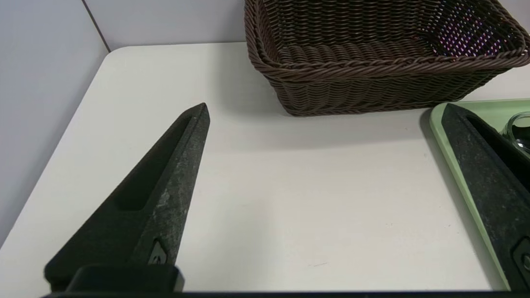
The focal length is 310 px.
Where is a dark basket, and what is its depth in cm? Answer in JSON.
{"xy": [378, 41], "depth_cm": 47.2}
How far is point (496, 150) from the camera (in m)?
0.09
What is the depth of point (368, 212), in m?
0.30
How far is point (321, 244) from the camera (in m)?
0.28
